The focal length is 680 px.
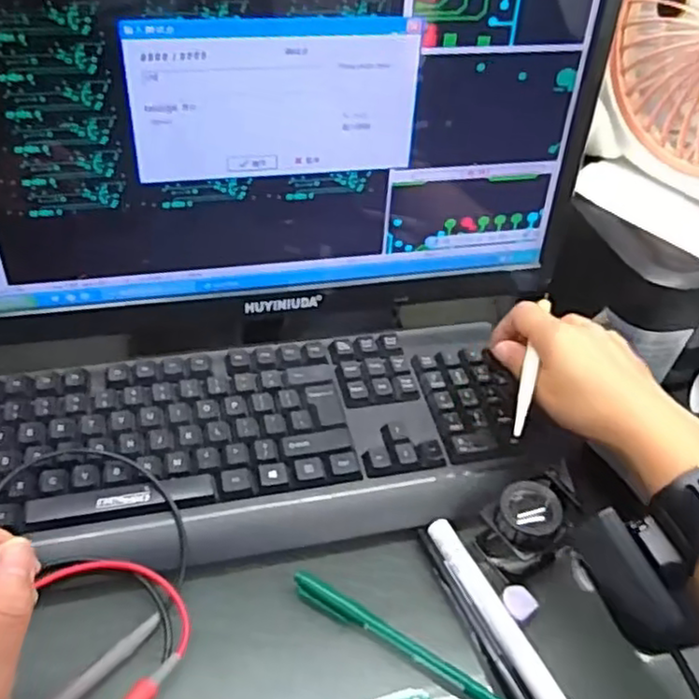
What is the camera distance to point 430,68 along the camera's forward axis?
0.437 m

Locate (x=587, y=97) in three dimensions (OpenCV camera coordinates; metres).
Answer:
(0.161, -0.171, 0.475)

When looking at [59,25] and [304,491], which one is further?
[304,491]

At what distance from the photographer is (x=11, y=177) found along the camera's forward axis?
1.340 feet

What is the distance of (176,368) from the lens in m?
0.487

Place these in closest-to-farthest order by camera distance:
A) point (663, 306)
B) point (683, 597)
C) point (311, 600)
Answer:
point (683, 597)
point (311, 600)
point (663, 306)

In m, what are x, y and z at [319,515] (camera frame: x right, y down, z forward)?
(-0.020, 0.108, 0.441)

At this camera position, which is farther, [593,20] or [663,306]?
[663,306]

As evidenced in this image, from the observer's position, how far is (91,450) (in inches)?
17.12

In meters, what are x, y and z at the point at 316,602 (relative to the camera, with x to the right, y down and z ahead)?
(-0.020, 0.153, 0.407)

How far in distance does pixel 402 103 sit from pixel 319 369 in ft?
0.628

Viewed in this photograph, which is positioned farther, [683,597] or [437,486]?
[437,486]

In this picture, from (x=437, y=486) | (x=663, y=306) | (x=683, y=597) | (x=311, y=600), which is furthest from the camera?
(x=663, y=306)

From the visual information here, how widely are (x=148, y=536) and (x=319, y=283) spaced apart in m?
0.213

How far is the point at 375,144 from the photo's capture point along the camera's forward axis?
45.4 cm

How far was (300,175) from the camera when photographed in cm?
45.3

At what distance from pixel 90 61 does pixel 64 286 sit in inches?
5.84

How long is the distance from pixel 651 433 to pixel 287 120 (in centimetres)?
28.6

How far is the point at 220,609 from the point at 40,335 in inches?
9.40

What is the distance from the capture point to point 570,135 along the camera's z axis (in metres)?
0.490

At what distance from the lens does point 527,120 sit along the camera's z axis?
0.475 meters

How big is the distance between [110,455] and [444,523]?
222mm

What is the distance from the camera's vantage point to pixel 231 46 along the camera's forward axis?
400 mm
